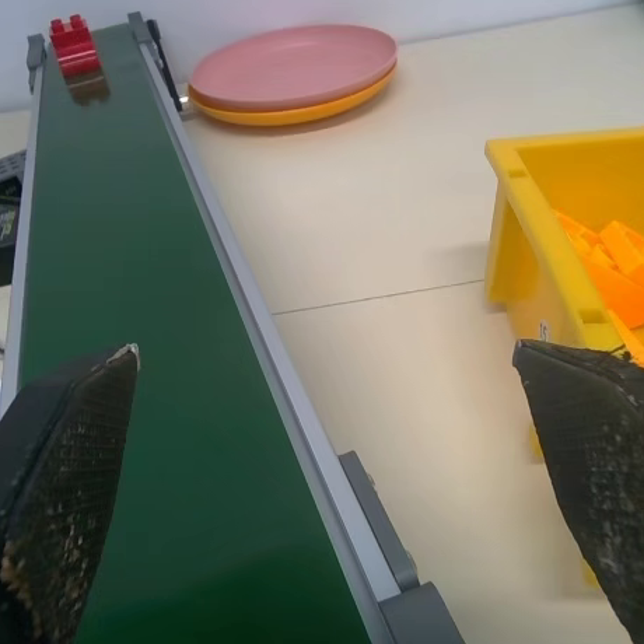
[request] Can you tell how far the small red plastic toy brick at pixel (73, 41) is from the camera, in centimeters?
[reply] 48.0 cm.
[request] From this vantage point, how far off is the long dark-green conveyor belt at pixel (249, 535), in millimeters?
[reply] Close to 147 mm.
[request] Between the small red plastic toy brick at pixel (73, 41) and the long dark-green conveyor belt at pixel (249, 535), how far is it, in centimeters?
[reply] approx 47.9 cm
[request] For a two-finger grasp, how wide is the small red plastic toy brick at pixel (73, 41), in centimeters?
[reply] 3.3 cm
